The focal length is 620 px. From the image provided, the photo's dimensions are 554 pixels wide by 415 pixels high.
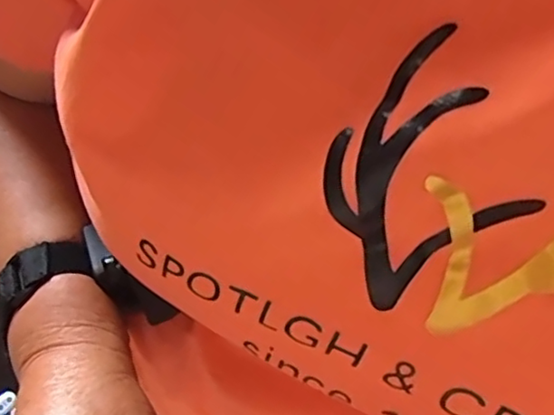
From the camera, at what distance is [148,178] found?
18.8 centimetres

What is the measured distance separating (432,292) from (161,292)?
8.9 centimetres

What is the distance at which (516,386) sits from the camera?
0.180 meters

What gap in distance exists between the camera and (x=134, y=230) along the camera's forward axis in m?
0.200

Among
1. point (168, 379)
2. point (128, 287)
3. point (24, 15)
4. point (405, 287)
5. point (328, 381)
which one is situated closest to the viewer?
point (405, 287)

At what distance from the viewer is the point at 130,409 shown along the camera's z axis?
0.215 meters

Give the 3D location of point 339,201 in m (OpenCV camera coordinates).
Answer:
(0.015, -0.001, 0.167)

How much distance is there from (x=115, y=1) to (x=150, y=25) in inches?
0.45

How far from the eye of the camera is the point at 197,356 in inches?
10.51

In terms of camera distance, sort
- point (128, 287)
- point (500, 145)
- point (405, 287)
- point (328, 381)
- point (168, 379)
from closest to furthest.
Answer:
1. point (500, 145)
2. point (405, 287)
3. point (328, 381)
4. point (128, 287)
5. point (168, 379)

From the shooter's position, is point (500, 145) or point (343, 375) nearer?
point (500, 145)

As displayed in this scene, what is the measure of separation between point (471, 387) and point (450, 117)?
79 millimetres

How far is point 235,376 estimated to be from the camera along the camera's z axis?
0.849ft

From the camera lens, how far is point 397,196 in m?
0.164

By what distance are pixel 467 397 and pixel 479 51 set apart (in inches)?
3.72

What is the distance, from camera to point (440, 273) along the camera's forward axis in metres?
0.175

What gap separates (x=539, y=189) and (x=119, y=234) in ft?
0.404

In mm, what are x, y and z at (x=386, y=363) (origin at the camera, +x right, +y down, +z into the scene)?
(32, 47, 190)

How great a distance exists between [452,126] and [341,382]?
90 millimetres

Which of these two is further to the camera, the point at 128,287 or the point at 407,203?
the point at 128,287

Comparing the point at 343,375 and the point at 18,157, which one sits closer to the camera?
the point at 343,375

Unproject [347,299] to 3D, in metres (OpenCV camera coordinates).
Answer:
(0.019, 0.027, 0.185)

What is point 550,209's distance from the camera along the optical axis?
162 millimetres
